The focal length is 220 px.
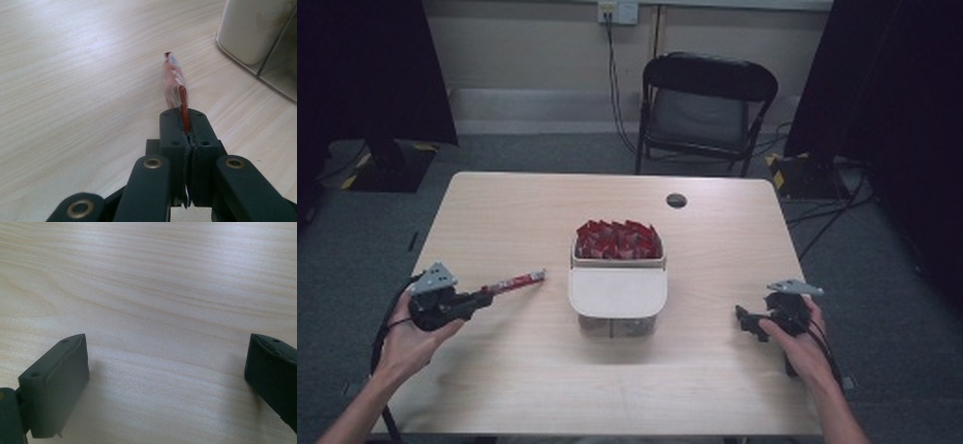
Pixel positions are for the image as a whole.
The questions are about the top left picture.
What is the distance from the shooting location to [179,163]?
79 millimetres

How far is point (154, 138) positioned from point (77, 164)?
0.061 metres

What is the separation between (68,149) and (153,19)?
200 millimetres

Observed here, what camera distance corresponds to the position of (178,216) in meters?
0.142

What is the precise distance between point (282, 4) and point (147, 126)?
147mm

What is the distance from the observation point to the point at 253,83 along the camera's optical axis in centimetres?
22.5

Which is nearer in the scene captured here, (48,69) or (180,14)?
(48,69)

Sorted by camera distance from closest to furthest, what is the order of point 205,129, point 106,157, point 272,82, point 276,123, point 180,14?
point 205,129
point 106,157
point 276,123
point 272,82
point 180,14

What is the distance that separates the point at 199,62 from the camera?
240mm

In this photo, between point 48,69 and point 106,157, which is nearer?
point 106,157

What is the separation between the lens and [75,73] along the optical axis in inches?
8.56

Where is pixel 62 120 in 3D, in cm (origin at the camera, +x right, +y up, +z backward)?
(-6.9, -0.8, -18.3)

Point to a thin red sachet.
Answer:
(176, 86)

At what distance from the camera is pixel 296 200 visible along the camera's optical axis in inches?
5.94

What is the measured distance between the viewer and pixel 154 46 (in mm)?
252

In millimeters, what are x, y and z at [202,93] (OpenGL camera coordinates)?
(51, 17, -211)

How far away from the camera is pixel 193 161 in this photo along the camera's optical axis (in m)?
0.079
